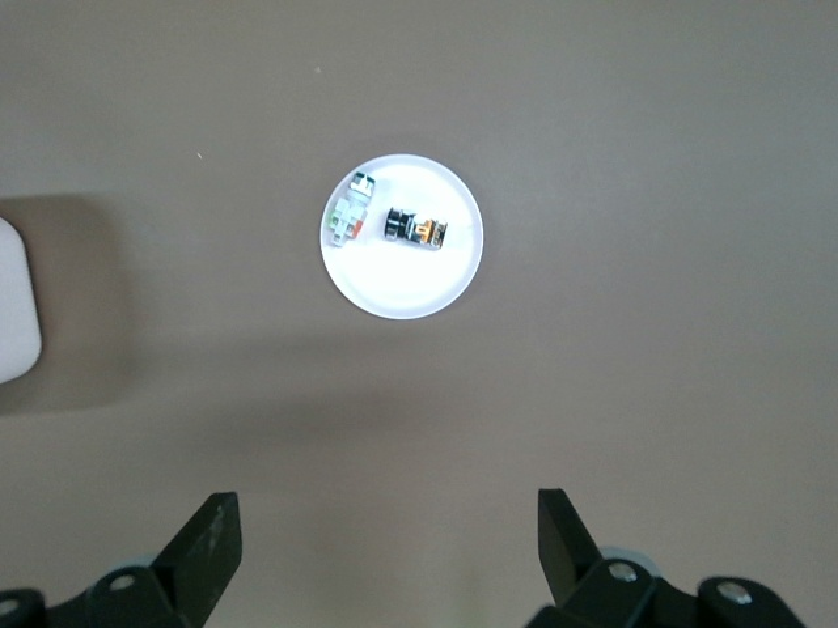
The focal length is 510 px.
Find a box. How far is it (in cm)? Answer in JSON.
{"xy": [13, 301], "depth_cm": 55.5}
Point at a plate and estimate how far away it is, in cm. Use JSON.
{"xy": [393, 285], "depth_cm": 59.3}
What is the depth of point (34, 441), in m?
0.63
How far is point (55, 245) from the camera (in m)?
0.60
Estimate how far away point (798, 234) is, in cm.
58.1
